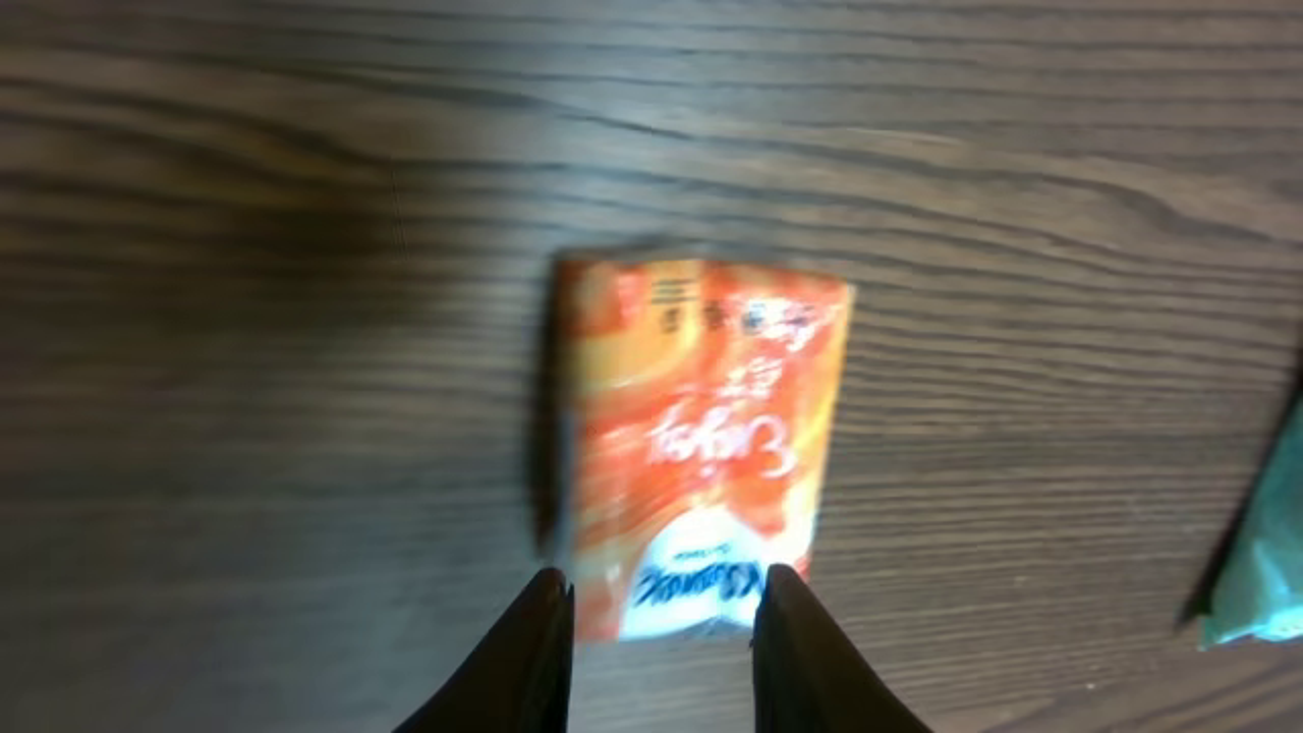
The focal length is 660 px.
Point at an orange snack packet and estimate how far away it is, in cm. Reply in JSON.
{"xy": [703, 347], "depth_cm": 11.7}
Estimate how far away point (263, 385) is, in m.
0.12
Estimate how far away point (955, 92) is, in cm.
14.7
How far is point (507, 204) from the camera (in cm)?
12.8
